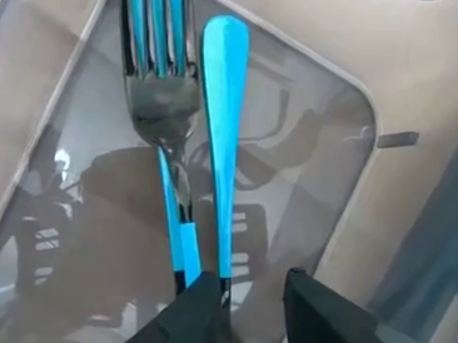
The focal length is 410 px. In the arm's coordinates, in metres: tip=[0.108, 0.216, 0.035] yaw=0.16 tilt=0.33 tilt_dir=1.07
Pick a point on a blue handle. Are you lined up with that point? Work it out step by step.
Blue handle: at (224, 31)
Going straight down, the gripper lands at: (218, 249)
Gap right in the image ~ 0.001 m
Gap up in the image ~ 0.080 m
Image right, in the arm's axes = (cos(yaw), sin(yaw)) = (cos(0.16), sin(0.16)) = (0.987, 0.159)
Image up, in the arm's axes = (-sin(yaw), cos(yaw)) = (-0.159, 0.987)
Move = gap right * image right + gap up * image up = 0.001 * (0.987, 0.159) + 0.080 * (-0.159, 0.987) = (-0.012, 0.079) m
Goal = tip + move = (0.108, 0.216) + (-0.012, 0.079) = (0.096, 0.295) m
Distance to move = sqrt((-0.012)**2 + 0.079**2) = 0.080 m
Lined up (within 0.02 m)? 0.080 >= 0.02, so no
